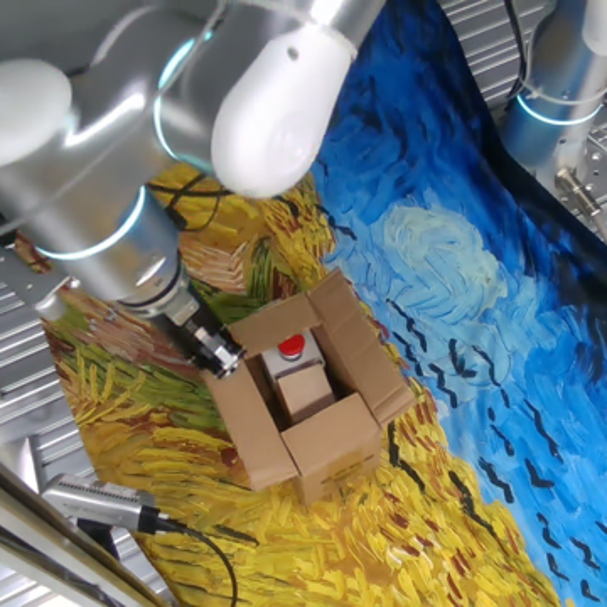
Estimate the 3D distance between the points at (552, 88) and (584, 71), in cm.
5.0
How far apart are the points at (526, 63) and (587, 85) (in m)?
0.09
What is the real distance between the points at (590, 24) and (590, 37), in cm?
2.6
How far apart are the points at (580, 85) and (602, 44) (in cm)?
7.1
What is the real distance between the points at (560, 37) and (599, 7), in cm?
8.7
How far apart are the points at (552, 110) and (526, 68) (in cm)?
6.6
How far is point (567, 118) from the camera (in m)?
1.07
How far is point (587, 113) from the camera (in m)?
1.07
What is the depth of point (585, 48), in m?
0.96
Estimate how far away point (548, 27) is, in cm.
97.9
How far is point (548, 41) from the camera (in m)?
0.99
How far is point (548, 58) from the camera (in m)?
1.00
